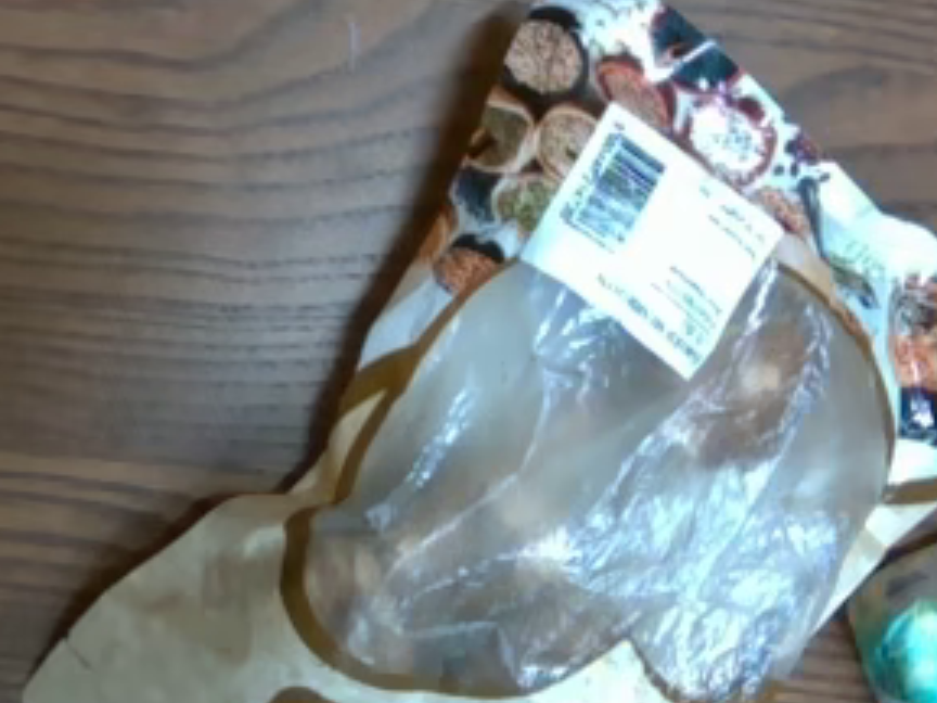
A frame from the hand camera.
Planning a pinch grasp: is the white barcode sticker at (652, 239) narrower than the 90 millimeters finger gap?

yes

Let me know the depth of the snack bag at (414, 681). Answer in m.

0.223 meters

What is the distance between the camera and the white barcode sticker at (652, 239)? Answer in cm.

22.1 centimeters

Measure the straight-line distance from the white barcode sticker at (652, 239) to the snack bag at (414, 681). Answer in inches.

4.2 inches

